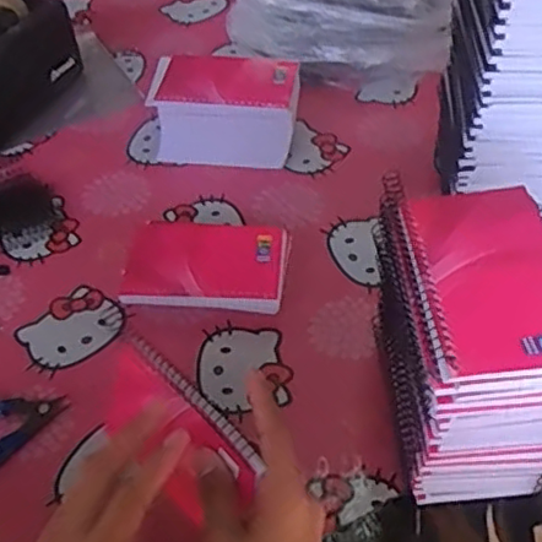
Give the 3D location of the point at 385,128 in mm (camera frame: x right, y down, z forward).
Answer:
(123, -154, 776)

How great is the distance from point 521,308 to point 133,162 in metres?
0.476

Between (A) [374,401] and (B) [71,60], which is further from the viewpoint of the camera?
(B) [71,60]

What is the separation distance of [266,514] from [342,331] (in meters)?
0.236

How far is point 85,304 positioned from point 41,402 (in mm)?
100

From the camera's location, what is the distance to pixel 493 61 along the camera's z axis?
51.1 cm

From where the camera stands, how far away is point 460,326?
1.287 feet

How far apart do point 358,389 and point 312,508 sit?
17.8cm

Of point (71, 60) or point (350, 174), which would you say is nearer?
point (350, 174)

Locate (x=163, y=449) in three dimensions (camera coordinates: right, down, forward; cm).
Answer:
(-6.0, 9.9, 39.9)

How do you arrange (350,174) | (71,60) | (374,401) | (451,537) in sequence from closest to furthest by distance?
(451,537) < (374,401) < (350,174) < (71,60)

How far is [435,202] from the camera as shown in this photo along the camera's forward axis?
448mm

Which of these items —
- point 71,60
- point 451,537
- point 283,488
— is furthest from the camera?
point 71,60

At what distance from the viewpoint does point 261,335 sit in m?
0.602

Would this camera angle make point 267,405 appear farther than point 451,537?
No

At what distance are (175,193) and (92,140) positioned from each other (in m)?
0.134

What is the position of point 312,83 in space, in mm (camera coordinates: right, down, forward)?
(46, -211, 814)

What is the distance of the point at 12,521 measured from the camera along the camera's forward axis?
499mm

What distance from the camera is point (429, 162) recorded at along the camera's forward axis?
728 millimetres

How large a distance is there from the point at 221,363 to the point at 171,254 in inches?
3.97

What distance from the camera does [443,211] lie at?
1.451ft

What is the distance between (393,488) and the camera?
1.681ft

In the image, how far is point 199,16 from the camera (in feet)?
3.125
